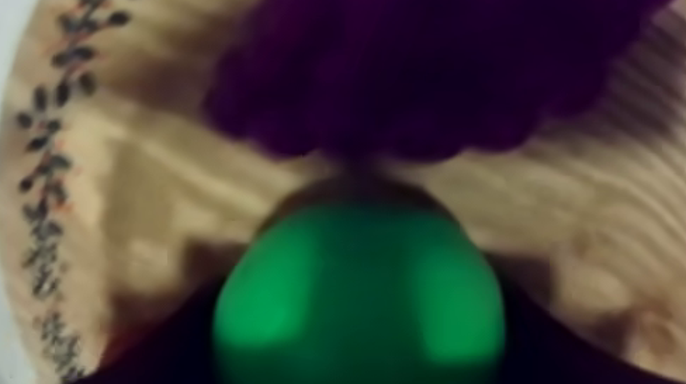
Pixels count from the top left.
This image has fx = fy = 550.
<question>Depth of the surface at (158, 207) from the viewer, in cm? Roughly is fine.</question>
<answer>about 17 cm</answer>
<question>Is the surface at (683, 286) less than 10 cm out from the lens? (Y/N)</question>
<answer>N</answer>
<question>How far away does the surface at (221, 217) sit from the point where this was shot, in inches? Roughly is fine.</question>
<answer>about 7 in</answer>
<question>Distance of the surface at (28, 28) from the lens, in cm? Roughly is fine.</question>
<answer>about 16 cm</answer>
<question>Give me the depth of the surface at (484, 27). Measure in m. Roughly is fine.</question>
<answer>about 0.09 m</answer>
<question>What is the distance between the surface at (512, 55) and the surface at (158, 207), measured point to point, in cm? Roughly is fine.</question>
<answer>about 12 cm</answer>
